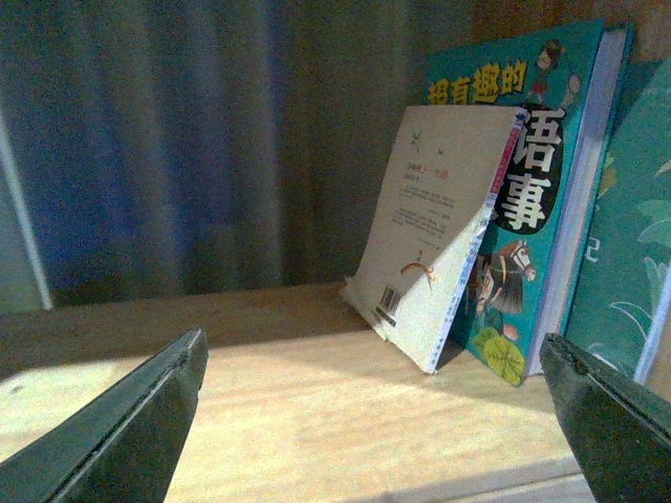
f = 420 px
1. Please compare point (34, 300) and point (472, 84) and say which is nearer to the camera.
point (472, 84)
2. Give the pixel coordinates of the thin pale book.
(440, 241)
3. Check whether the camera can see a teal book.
yes
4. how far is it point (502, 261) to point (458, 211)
around 1.9 inches
